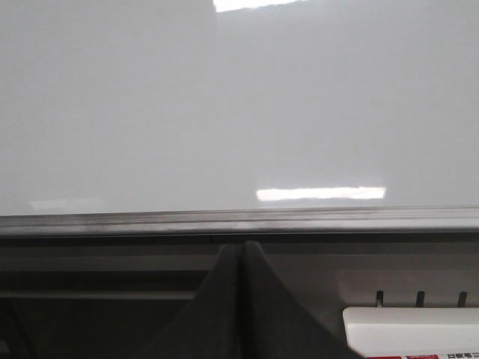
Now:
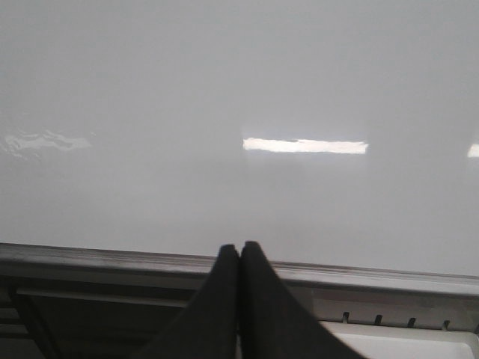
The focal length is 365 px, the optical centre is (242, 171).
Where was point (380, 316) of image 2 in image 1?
[422, 294]
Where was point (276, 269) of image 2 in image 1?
[287, 219]
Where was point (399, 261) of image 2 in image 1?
[436, 192]
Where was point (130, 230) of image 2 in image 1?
[116, 188]
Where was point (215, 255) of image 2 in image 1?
[215, 208]
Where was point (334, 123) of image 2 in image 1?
[339, 39]
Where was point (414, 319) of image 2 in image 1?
[465, 294]
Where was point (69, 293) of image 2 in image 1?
[54, 291]
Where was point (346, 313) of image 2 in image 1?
[380, 293]
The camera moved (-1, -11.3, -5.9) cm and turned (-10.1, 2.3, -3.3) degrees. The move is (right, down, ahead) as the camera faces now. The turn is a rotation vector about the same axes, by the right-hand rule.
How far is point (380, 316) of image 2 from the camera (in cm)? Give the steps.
Same point in image 1: (422, 294)
Lens distortion: small
Without the rotation = (422, 294) rotated by (10.1, -2.3, 3.3) degrees = (392, 233)
Parallax in y = 233 - 316 = -83 px
Pixels from centre = 233 - 171 = 62 px
Depth = (focal length · move down - pixels from centre · move ahead) / parallax = (365 · (-11.3) - 62 · (-5.9)) / (-83) = (-4124.5 - (-365.8)) / (-83) = -3758.7 / (-83) = 45.3 cm
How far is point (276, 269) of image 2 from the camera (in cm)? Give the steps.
Same point in image 1: (287, 219)
Lens distortion: small
Without the rotation = (287, 219) rotated by (10.1, -2.3, 3.3) degrees = (271, 156)
Parallax in y = 156 - 269 = -113 px
Pixels from centre = 156 - 171 = -15 px
Depth = (focal length · move down - pixels from centre · move ahead) / parallax = (365 · (-11.3) - (-15) · (-5.9)) / (-113) = (-4124.5 - 88.5) / (-113) = -4213 / (-113) = 37.3 cm
